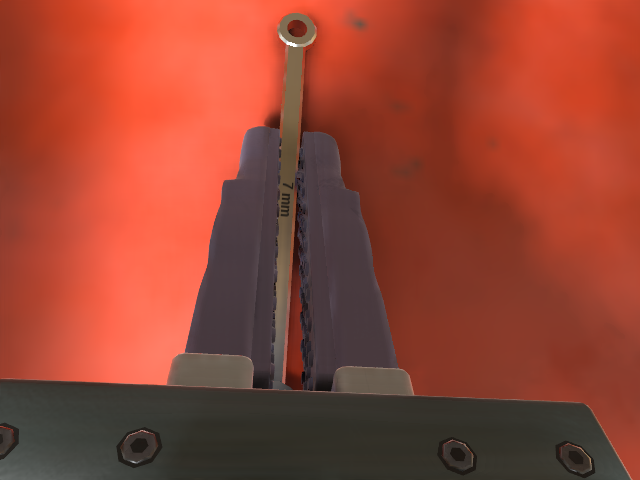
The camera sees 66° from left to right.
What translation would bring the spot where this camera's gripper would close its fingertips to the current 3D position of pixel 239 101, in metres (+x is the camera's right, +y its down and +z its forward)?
(-0.019, -0.021, 0.012)

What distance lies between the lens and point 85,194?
162mm

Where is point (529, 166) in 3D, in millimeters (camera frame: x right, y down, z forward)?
(79, -28, 187)

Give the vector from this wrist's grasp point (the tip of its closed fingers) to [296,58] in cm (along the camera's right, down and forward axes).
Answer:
(0.2, -3.7, 1.4)

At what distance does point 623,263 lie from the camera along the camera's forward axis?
18.3cm

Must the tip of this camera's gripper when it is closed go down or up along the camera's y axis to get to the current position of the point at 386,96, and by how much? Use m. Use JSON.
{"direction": "up", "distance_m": 0.025}

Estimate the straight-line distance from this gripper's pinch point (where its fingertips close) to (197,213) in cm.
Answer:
3.7

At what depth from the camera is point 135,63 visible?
6.93 inches

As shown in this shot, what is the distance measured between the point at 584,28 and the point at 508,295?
0.400 ft

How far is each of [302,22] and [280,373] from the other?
4.94 inches

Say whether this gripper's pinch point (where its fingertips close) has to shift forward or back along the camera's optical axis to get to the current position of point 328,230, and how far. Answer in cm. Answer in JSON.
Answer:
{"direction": "back", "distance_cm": 5.2}

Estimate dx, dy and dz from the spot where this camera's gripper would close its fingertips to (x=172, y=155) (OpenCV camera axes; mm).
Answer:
(-40, 0, 4)

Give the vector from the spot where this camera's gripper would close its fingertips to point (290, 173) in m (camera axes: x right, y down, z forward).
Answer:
(0.000, 0.007, 0.003)

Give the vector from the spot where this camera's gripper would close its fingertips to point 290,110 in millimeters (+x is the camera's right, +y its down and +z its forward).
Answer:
(0, -16, 8)

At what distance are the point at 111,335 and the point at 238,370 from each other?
94 mm

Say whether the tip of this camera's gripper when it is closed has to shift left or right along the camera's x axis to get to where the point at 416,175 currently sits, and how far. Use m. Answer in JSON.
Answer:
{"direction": "right", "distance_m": 0.045}

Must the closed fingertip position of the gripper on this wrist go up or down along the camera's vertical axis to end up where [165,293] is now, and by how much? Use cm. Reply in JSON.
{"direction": "down", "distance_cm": 4.6}

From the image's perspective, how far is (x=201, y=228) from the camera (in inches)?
6.48

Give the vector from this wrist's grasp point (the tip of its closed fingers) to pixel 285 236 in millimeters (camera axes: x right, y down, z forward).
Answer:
(-1, 28, -3)

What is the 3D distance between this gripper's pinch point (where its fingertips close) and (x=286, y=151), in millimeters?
5
